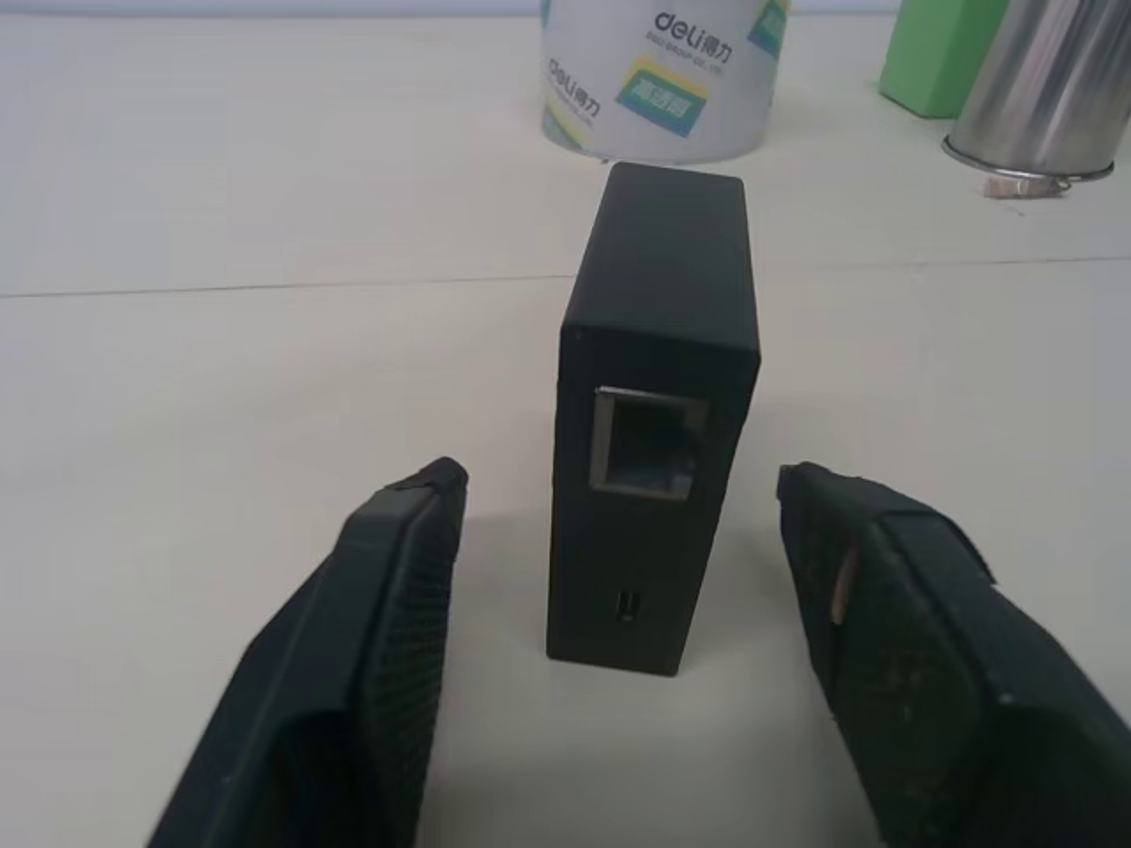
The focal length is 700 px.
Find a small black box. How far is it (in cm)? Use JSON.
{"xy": [654, 416], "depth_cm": 7.8}
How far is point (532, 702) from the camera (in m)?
0.098
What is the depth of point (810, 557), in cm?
8.9
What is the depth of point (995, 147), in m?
0.280
